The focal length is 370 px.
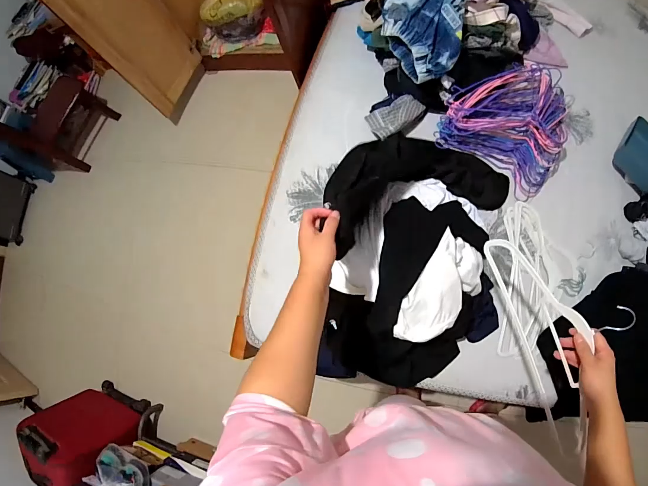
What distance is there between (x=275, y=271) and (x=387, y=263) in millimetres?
327

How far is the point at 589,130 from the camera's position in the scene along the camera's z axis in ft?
2.977

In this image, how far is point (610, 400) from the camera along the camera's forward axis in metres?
0.343

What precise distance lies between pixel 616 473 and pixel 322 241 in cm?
55.3

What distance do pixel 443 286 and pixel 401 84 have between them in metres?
0.608

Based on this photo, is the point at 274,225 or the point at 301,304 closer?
the point at 301,304

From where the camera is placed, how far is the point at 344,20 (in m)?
1.104

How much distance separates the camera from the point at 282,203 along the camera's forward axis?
1014 mm

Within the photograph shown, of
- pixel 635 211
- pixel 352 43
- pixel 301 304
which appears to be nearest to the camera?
pixel 301 304

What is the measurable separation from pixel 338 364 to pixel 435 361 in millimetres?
241

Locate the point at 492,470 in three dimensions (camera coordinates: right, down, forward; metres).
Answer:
(0.148, 0.205, 0.256)

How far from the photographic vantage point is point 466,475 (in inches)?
9.77

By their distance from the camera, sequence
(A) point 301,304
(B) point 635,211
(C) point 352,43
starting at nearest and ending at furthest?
(A) point 301,304 → (B) point 635,211 → (C) point 352,43

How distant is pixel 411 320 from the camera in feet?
2.470

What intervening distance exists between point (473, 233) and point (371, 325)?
0.326 metres

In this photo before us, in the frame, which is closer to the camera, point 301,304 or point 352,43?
point 301,304

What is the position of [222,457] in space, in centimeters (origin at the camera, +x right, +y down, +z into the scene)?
(-10.3, 19.5, 29.0)

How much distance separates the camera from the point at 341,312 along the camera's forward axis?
822 millimetres

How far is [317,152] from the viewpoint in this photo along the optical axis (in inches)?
40.25

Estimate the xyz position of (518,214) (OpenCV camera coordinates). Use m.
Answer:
(0.511, -0.088, 0.873)

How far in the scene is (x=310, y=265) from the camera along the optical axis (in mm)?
544

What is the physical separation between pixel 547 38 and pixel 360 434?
1.333 meters

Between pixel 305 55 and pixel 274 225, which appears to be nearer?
pixel 274 225
